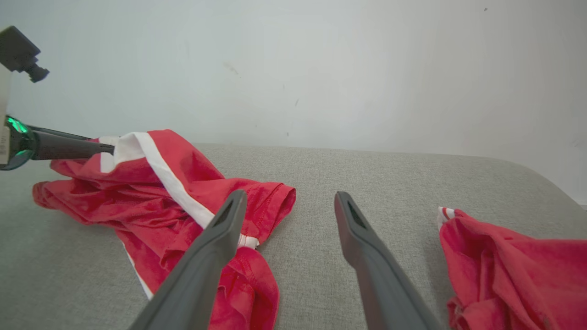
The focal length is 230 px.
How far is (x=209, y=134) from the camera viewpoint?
2.239 feet

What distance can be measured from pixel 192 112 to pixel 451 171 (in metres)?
0.643

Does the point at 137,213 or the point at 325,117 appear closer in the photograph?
the point at 137,213

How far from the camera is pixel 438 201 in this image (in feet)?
0.841

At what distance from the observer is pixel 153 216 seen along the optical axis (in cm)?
19.4

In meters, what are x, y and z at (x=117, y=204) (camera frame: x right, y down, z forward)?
(-0.158, 0.019, 0.201)

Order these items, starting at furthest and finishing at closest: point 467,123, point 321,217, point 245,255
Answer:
point 467,123, point 321,217, point 245,255

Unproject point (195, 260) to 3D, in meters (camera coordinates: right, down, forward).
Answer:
(-0.029, 0.024, 0.068)

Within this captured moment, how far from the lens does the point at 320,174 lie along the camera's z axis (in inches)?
11.93

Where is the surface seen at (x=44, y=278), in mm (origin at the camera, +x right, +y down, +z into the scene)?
(-217, 85, 185)

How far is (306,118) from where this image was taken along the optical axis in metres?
0.603

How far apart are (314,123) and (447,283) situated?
0.501 m

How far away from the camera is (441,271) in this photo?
185 mm

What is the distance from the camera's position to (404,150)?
2.004 feet

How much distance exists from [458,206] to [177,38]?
2.186 ft

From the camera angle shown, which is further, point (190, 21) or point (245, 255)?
point (190, 21)

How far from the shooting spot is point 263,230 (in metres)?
0.196

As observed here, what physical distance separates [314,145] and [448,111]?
1.134 feet

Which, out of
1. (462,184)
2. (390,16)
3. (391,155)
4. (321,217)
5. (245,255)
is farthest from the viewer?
(390,16)

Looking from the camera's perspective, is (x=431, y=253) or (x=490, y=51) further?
(x=490, y=51)

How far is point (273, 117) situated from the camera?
2.023 feet

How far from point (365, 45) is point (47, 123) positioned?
1.094 m

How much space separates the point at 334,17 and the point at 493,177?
423mm
